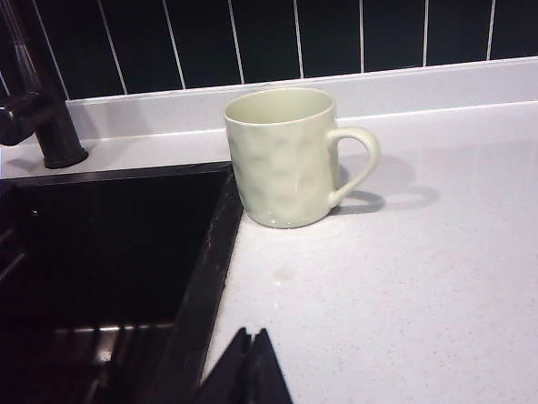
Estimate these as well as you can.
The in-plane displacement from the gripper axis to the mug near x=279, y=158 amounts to 7mm left and 58mm down.
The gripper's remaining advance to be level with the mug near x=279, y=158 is 201mm.
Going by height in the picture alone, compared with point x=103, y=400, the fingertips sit higher.
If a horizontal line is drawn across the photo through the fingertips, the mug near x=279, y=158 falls above it.
